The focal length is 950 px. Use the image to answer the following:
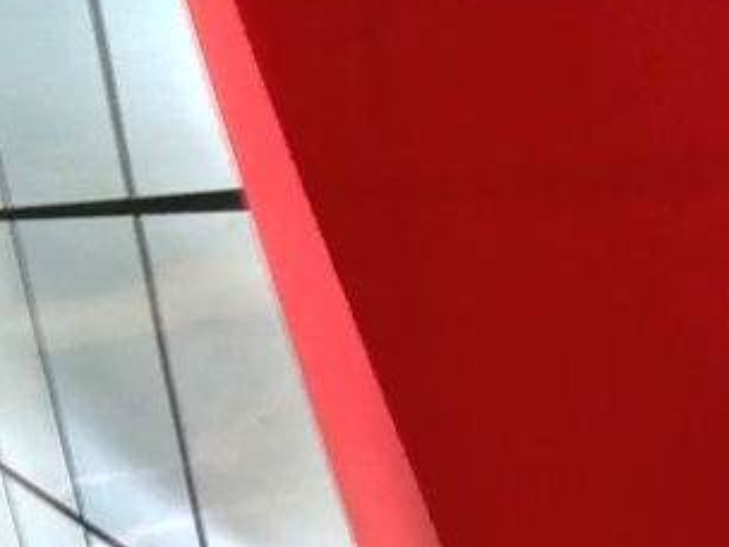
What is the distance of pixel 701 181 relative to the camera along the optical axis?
90mm

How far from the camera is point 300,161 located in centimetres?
15.5

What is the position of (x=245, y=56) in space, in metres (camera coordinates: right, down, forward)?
(-0.019, -0.034, 0.163)

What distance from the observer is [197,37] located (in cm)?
17.9

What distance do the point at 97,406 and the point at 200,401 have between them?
0.07 m

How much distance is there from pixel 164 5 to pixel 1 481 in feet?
0.92

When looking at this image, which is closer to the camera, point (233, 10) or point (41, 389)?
point (233, 10)

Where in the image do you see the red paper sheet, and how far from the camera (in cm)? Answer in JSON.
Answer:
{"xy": [641, 301], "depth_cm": 9.8}

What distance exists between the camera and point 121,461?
269 millimetres

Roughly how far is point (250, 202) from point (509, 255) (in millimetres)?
70

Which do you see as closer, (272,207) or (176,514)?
(272,207)

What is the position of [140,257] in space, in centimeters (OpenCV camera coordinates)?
(-5.0, -0.3, 22.4)

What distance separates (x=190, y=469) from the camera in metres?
0.23

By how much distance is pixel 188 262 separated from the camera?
0.20m

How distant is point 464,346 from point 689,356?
38 millimetres

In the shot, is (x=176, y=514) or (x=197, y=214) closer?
(x=197, y=214)

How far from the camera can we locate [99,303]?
25.4cm

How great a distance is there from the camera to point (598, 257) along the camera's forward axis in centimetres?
10.2
